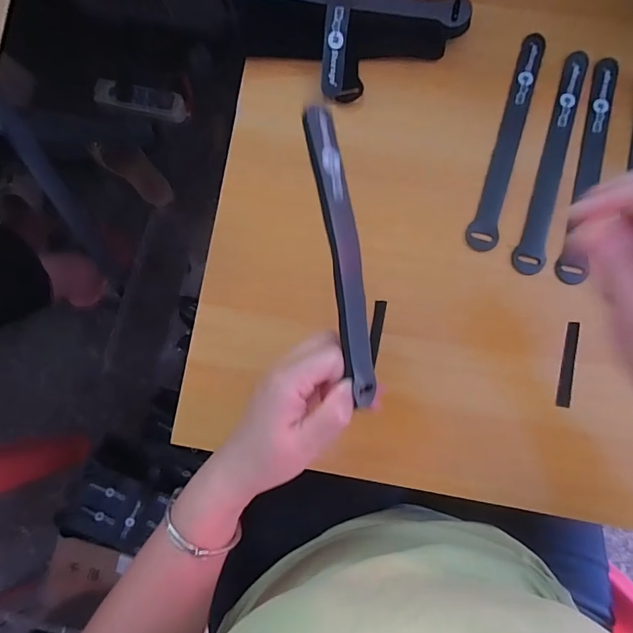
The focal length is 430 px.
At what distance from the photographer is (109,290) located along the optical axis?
85.1 cm

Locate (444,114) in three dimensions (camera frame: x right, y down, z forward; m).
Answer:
(0.118, -0.185, 0.393)

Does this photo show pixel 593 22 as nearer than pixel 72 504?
Yes

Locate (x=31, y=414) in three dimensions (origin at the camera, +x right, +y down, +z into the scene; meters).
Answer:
(-0.570, 0.198, 0.899)

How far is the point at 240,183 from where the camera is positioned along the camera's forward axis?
39.7 centimetres

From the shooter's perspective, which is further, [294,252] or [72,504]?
[72,504]

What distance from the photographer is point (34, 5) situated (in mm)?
916

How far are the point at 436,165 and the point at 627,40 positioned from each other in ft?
0.721

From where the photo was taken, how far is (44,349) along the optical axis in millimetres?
912

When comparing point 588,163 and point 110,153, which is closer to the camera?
point 588,163

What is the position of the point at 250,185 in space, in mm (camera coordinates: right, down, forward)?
(-58, -118, 398)

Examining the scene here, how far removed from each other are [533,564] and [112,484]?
0.607 metres

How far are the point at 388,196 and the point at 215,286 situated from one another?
0.176 meters

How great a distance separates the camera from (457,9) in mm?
362

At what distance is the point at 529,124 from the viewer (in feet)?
1.239

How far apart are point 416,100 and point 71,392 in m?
0.869

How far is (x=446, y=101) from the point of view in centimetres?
39.5

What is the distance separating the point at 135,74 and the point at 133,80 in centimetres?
1.4

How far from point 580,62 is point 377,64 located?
0.184 metres

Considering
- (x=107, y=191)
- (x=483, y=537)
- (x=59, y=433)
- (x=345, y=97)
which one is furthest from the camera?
(x=107, y=191)

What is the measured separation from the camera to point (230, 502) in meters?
0.272

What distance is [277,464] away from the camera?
26.5 centimetres

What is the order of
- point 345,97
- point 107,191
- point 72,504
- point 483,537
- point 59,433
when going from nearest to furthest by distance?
point 483,537
point 345,97
point 72,504
point 59,433
point 107,191
